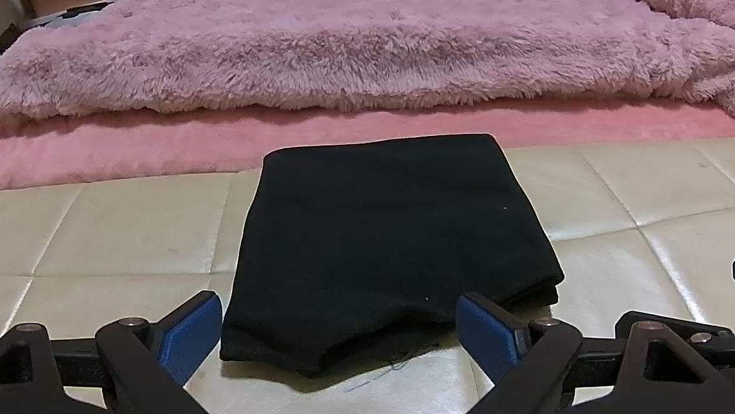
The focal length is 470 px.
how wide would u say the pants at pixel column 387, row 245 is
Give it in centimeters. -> 24.1cm
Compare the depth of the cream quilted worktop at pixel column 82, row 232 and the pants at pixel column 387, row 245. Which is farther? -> The cream quilted worktop
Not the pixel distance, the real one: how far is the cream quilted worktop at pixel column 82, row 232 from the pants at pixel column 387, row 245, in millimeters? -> 320mm
